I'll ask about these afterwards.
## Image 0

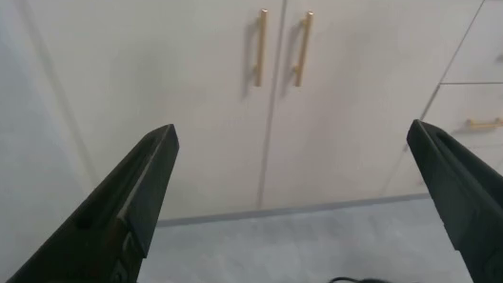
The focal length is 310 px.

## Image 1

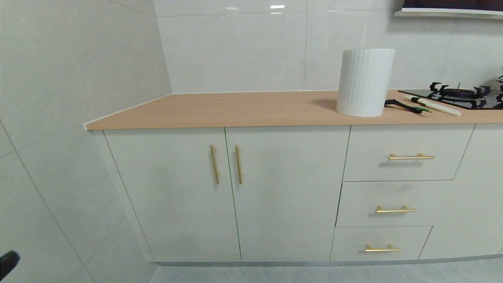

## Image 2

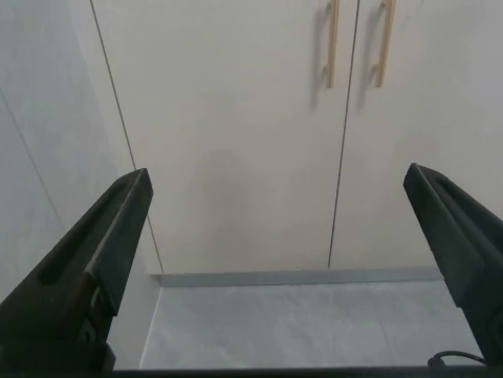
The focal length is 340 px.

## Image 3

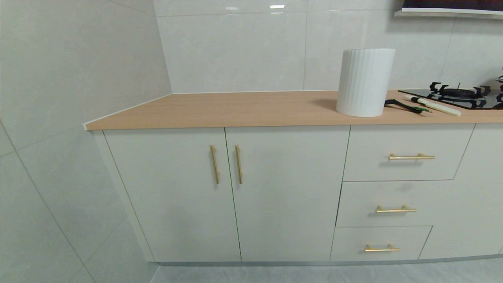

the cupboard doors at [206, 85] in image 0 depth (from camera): 61 centimetres
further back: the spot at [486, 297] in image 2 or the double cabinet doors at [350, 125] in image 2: the double cabinet doors at [350, 125] in image 2
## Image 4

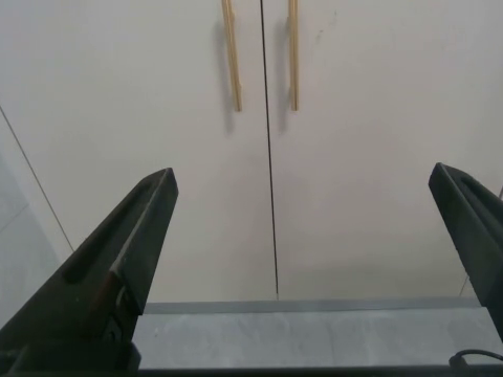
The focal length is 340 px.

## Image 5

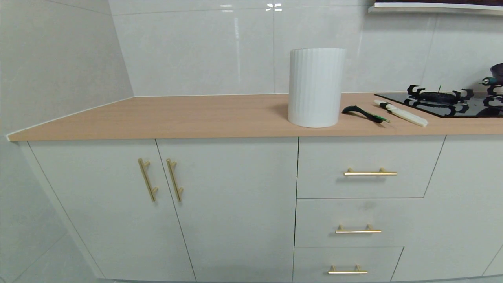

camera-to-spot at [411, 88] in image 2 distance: 58 centimetres
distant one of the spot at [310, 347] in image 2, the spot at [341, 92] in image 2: the spot at [310, 347] in image 2
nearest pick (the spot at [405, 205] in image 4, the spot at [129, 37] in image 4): the spot at [129, 37] in image 4
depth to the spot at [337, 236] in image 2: 76 centimetres
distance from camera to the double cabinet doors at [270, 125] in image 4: 52 centimetres
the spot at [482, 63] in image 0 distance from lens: 68 centimetres
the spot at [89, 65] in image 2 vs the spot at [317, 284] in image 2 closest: the spot at [89, 65] in image 2
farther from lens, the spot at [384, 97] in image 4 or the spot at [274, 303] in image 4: the spot at [274, 303] in image 4
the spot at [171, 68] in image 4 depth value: 48 centimetres
